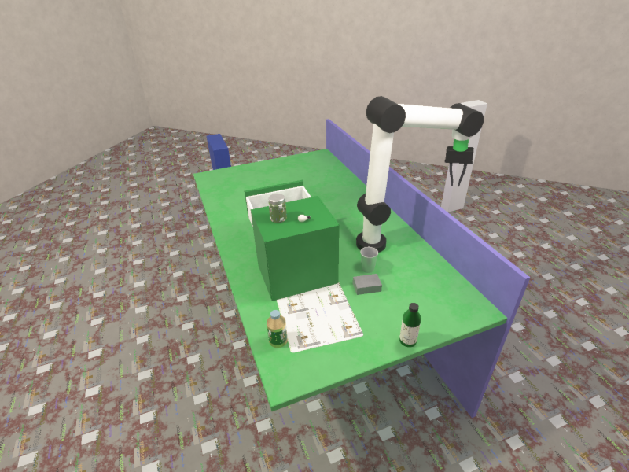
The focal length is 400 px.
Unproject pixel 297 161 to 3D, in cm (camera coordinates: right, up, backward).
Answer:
(-10.7, 47.0, -250.5)

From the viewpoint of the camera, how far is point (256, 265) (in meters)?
1.689

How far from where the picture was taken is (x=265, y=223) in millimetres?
1437

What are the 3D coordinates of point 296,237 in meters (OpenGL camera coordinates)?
(-0.064, -0.007, -1.382)

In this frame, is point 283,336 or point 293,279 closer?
point 283,336

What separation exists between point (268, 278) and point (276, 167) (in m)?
1.151

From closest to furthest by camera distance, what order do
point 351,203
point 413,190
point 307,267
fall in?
point 307,267, point 413,190, point 351,203

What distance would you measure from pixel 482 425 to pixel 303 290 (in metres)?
1.032

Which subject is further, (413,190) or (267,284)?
(413,190)

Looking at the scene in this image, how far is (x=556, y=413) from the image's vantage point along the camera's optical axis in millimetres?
1796

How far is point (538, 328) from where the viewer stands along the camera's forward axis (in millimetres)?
2194

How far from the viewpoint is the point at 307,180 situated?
2297 mm

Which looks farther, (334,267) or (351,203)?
(351,203)

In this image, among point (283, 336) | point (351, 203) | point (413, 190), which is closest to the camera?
point (283, 336)

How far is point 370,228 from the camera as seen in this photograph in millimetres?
1688

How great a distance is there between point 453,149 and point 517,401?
1.205m

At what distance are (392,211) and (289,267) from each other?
782 millimetres

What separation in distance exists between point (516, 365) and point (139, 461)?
1819 millimetres

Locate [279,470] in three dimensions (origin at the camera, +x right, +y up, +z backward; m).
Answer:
(-0.144, -0.962, -1.629)

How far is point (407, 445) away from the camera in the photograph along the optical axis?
1.696 meters

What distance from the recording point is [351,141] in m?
2.270

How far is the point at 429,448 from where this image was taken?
1.683m

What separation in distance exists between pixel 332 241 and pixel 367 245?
1.060ft
